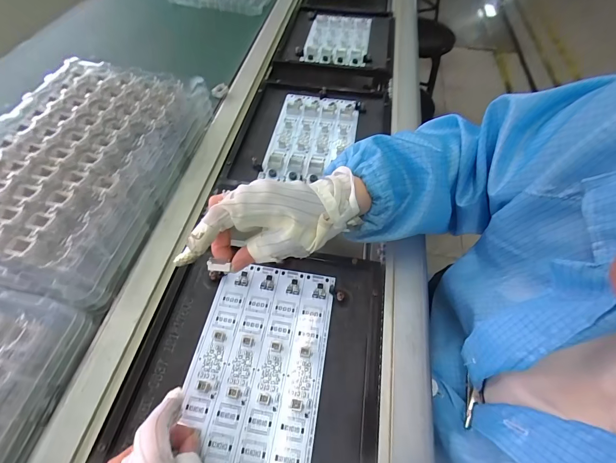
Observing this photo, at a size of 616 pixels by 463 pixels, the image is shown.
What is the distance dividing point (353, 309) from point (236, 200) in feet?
0.586

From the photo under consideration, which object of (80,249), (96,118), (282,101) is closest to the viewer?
(80,249)

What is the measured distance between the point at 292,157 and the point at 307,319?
247 millimetres

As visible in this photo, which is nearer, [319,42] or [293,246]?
[293,246]

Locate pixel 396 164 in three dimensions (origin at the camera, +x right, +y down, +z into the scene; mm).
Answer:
(91, -68, 321)

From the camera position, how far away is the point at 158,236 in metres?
0.388

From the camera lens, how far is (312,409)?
0.289 meters

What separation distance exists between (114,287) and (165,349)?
9.3 centimetres

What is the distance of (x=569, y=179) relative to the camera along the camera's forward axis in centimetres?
22.3

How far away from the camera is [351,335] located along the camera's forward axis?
0.330m

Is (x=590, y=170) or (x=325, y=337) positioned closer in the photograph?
(x=590, y=170)

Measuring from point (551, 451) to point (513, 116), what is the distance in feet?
0.864

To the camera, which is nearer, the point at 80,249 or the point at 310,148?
the point at 80,249

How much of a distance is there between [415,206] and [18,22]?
38.92 inches

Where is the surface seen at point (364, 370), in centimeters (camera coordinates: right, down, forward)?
(5.7, 13.9, 31.1)

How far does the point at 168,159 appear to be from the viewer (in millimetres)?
412

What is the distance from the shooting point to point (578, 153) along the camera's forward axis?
0.214m

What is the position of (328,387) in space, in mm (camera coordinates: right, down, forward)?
(20, 151, 301)

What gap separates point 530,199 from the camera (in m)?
0.250

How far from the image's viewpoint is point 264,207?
259 millimetres

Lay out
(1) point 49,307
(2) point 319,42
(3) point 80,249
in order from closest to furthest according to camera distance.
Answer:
1. (1) point 49,307
2. (3) point 80,249
3. (2) point 319,42

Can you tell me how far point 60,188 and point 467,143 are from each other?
44.3 centimetres

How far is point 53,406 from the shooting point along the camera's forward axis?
0.915ft
